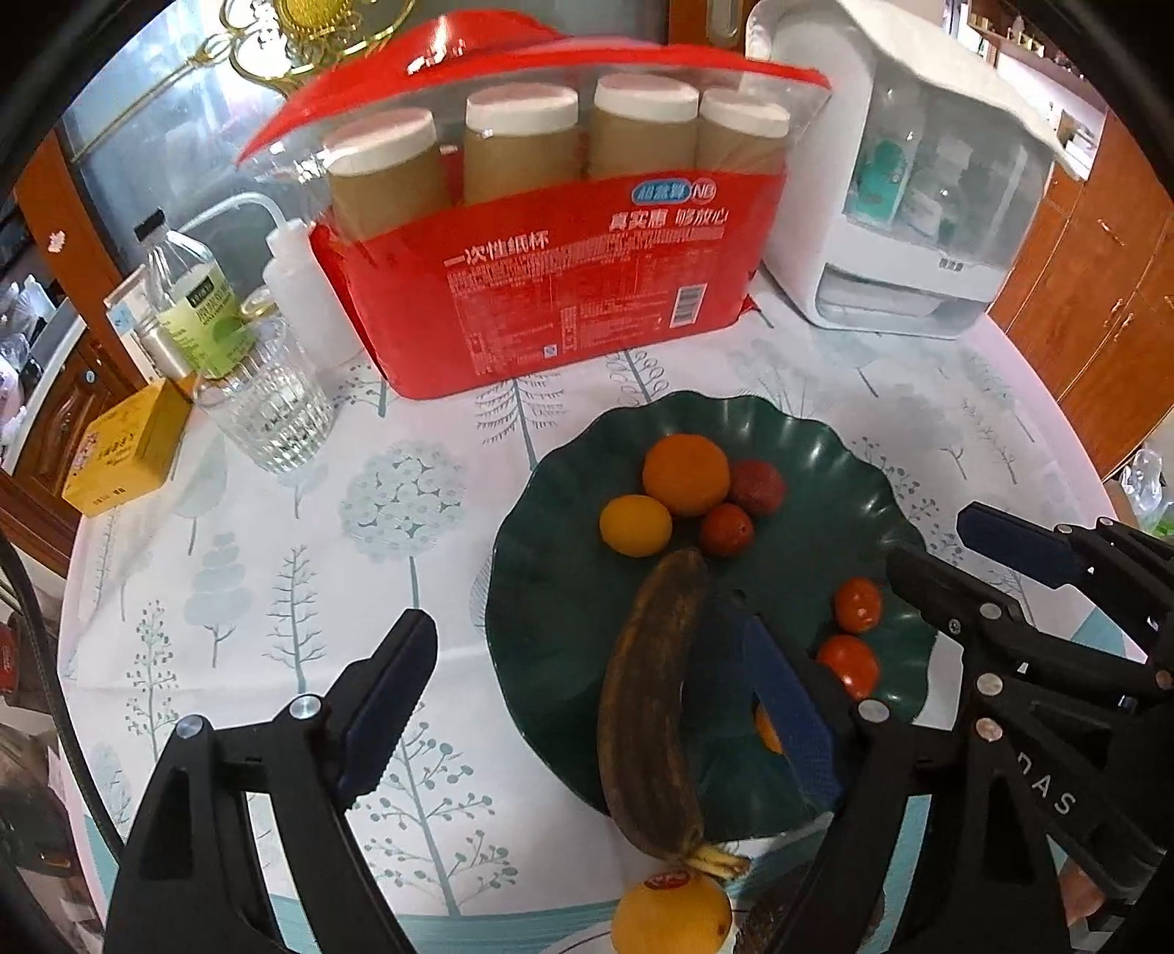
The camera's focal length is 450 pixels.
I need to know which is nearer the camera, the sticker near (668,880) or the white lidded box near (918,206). the sticker
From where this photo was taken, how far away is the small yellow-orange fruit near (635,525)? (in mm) 218 millimetres
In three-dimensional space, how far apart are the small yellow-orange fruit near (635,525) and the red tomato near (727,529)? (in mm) 46 millimetres
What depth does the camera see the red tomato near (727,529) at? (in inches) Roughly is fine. 8 inches
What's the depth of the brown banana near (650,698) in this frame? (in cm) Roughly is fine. 17 centimetres
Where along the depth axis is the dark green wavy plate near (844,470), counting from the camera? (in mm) 241 millimetres
